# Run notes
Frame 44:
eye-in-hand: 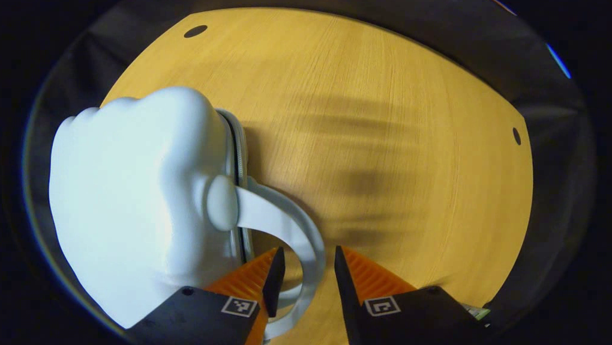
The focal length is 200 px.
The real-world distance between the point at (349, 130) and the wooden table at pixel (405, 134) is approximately 7.9 centimetres.
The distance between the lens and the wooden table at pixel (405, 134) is 22.4 centimetres.
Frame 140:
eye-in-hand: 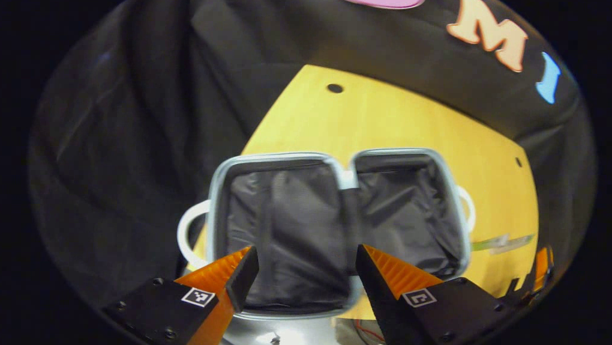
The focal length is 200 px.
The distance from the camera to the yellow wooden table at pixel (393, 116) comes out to 51.6 centimetres.
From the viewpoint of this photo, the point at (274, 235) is 30.0 centimetres away.
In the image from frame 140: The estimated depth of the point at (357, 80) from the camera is 59.6 centimetres.
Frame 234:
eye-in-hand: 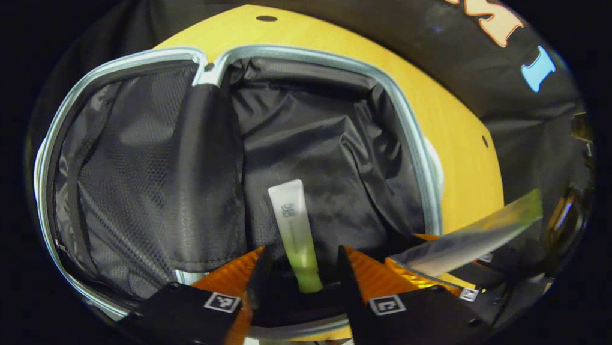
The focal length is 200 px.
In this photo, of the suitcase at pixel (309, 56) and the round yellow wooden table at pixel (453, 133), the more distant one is the round yellow wooden table.
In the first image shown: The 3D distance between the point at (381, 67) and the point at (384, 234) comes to 27.8 centimetres.
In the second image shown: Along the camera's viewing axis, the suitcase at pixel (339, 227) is 30.2 centimetres out.
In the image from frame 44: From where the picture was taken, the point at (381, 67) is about 24.5 centimetres away.
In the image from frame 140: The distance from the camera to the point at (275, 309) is 22.1 centimetres.
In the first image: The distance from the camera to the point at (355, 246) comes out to 19.6 centimetres.
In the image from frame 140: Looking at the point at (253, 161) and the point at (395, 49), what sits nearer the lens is the point at (253, 161).
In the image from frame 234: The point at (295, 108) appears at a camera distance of 22.8 centimetres.
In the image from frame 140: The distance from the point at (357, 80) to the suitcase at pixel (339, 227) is 57.2 centimetres.
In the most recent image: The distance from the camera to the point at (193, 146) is 11.4 centimetres.
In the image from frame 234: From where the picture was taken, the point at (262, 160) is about 19.8 centimetres away.
